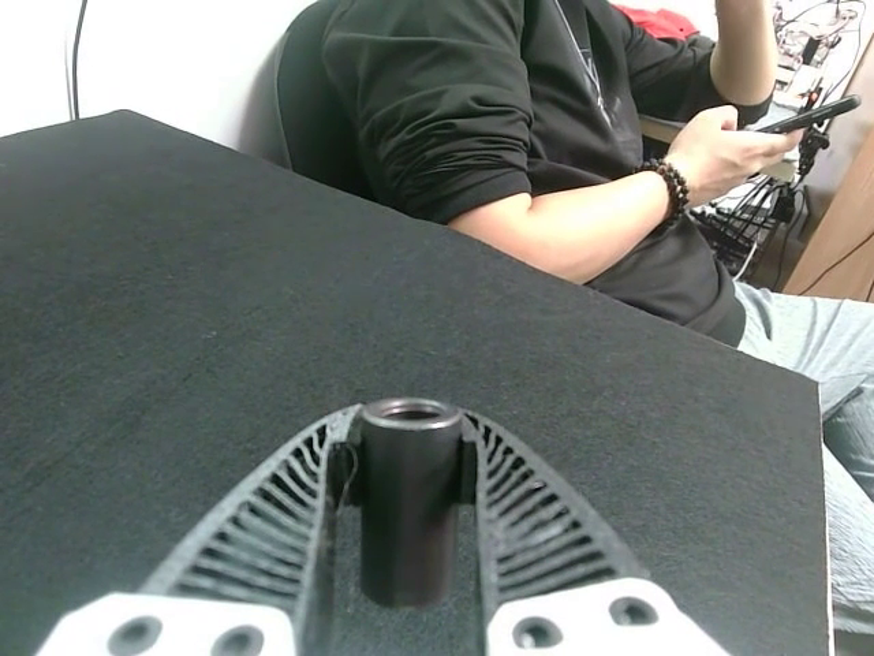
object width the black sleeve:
2cm.
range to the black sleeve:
12cm.
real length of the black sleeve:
4cm.
